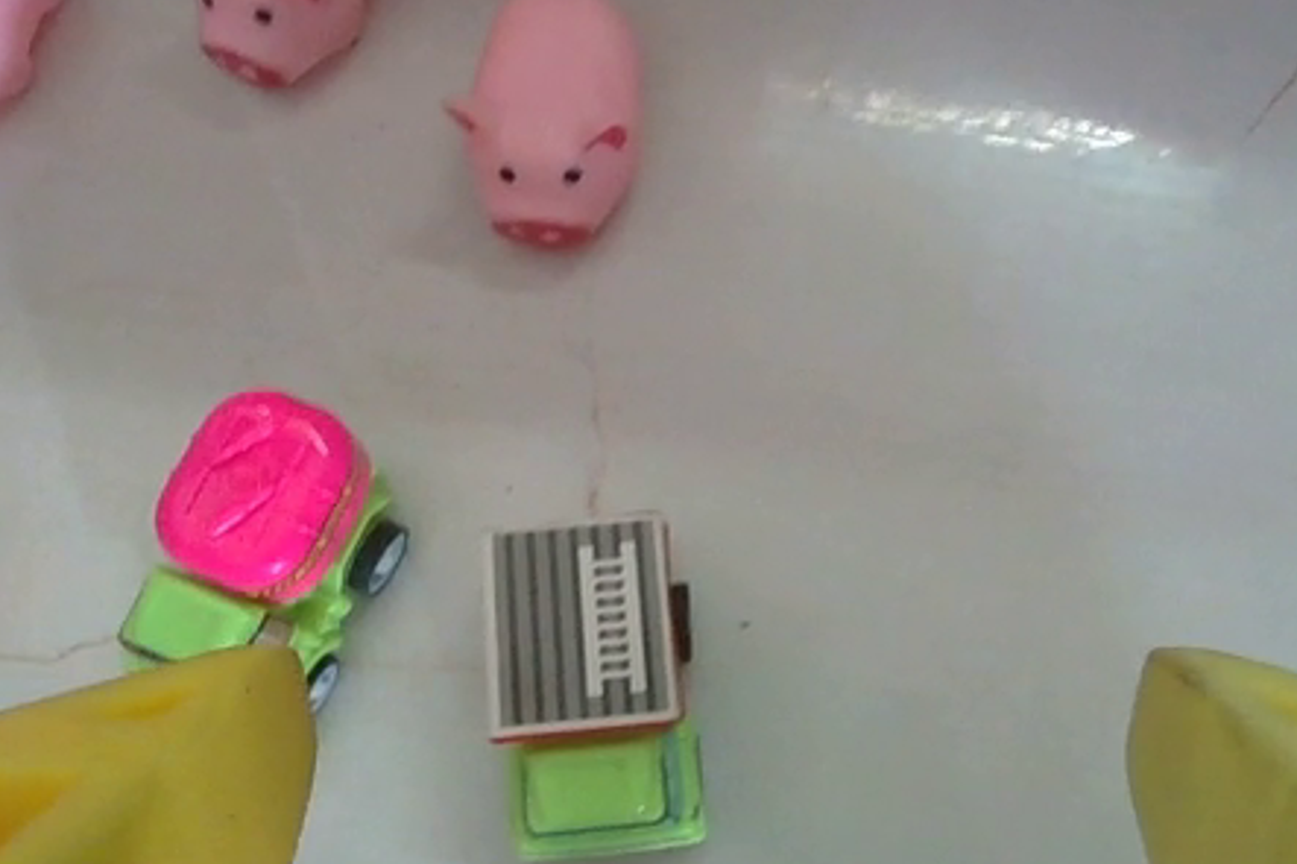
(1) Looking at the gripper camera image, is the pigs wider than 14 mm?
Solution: Yes.
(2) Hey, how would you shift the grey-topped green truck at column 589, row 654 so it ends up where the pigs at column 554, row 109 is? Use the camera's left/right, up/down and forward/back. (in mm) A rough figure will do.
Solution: Left by 10 mm, up by 81 mm, forward by 36 mm.
